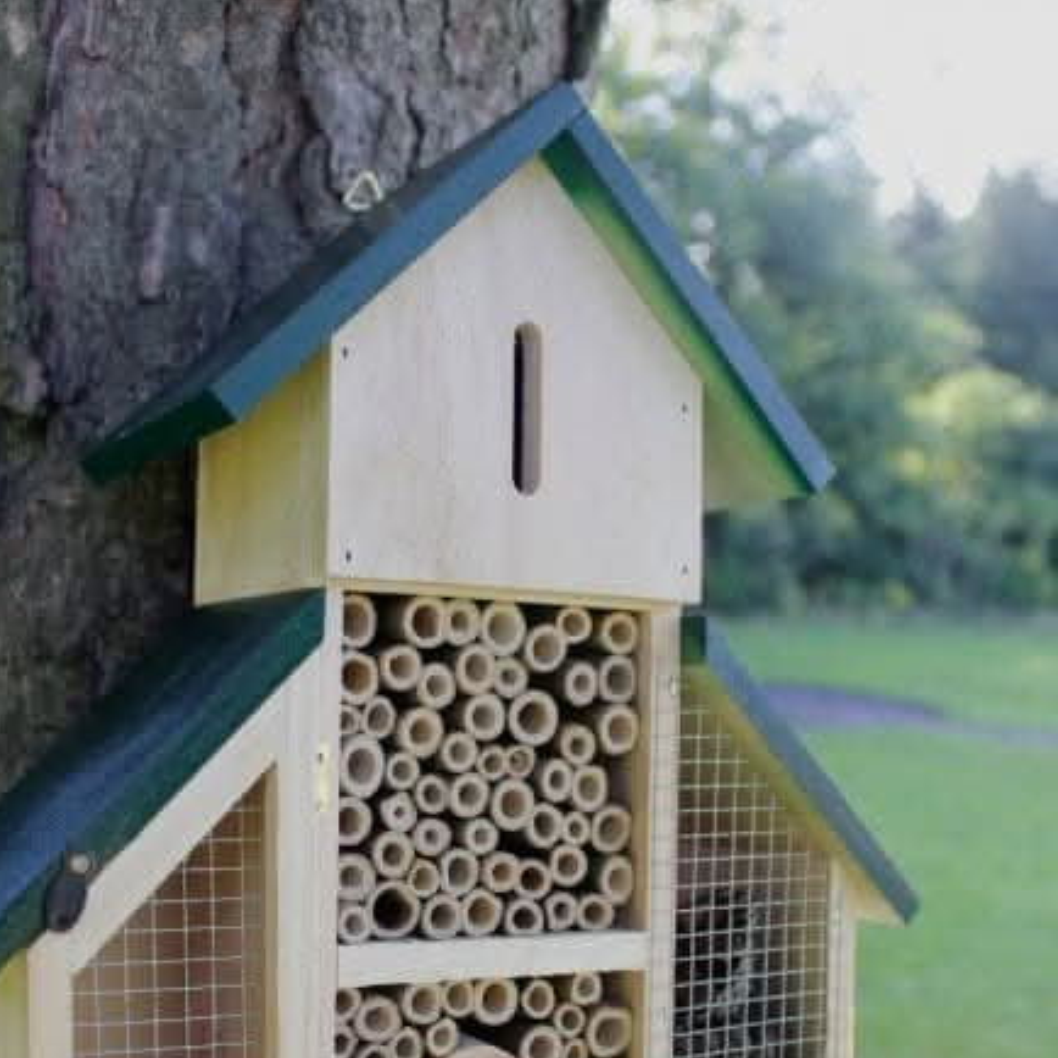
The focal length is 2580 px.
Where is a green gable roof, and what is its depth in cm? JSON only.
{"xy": [430, 215], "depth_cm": 78.4}
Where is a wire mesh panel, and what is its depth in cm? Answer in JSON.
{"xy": [747, 1022], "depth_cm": 91.0}
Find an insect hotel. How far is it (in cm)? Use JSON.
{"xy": [420, 866], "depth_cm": 82.5}
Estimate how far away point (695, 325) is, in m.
0.838
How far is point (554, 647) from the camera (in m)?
0.843
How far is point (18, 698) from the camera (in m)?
0.874
